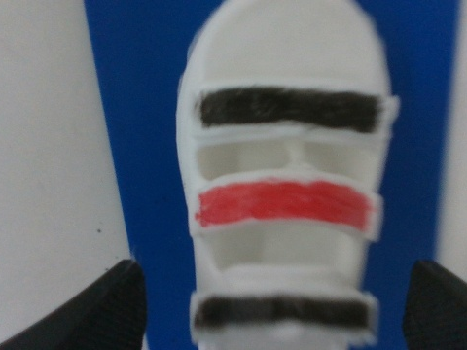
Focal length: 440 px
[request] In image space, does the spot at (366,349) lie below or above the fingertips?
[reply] below
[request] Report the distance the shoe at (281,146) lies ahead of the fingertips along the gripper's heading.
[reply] 0.4 inches
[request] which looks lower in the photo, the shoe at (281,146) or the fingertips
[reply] the fingertips
